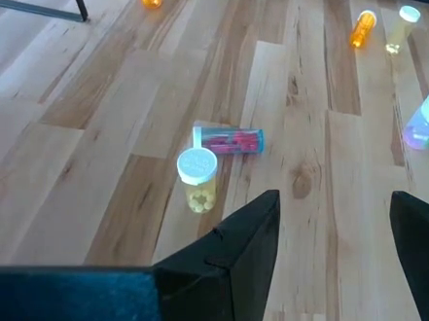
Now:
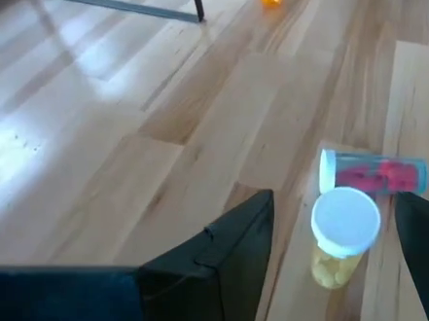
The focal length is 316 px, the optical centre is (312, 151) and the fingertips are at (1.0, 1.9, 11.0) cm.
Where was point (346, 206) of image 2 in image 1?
[199, 158]
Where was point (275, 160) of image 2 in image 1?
[161, 136]
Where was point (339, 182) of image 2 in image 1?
[205, 147]
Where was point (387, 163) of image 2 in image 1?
[239, 133]
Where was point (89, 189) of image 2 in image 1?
[3, 168]
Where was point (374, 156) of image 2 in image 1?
[233, 128]
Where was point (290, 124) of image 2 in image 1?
[172, 108]
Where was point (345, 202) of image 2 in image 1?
[198, 156]
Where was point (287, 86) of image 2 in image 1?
[168, 78]
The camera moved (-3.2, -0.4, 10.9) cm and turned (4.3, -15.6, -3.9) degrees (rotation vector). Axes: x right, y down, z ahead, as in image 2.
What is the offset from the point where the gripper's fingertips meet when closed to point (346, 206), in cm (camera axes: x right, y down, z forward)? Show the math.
Same point in image 1: (199, 158)
Lens distortion: small
Corrected for the turn = (199, 158) rotated by (-4.3, 15.6, 3.9) degrees = (288, 176)
Shift in x = 288 - 346 = -58 px
Pixels from centre = 288 - 312 = -24 px
Depth = (focal length * move right - pixels from centre * move ahead) / shift = (316 * (-3.2) - (-24) * 10.9) / (-58) = (-1011.2 - (-261.6)) / (-58) = -749.6 / (-58) = 12.9 cm
Right of the camera = (x - centre x) * depth / focal length = (346 - 312) * 12.9 / 316 = 1.4 cm
Down from the camera = (y - centre y) * depth / focal length = (206 - 151) * 12.9 / 316 = 2.2 cm
From the fingertips = (right, down, depth) - fingertips = (1.4, 2.2, 12.9) - (1.0, 1.9, 11.0) = (0.4, 0.3, 1.9) cm
Would the fingertips close on that exact spot? no
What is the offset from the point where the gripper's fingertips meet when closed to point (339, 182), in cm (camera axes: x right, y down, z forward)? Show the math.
Same point in image 1: (205, 147)
Lens distortion: small
Corrected for the turn = (205, 147) rotated by (-4.3, 15.6, 3.9) degrees = (294, 166)
Shift in x = 294 - 339 = -45 px
Pixels from centre = 294 - 312 = -18 px
Depth = (focal length * move right - pixels from centre * move ahead) / shift = (316 * (-3.2) - (-18) * 10.9) / (-45) = (-1011.2 - (-196.2)) / (-45) = -815 / (-45) = 18.1 cm
Right of the camera = (x - centre x) * depth / focal length = (339 - 312) * 18.1 / 316 = 1.5 cm
Down from the camera = (y - centre y) * depth / focal length = (182 - 151) * 18.1 / 316 = 1.8 cm
From the fingertips = (right, down, depth) - fingertips = (1.5, 1.8, 18.1) - (1.0, 1.9, 11.0) = (0.5, -0.1, 7.1) cm
Would the fingertips close on that exact spot? no
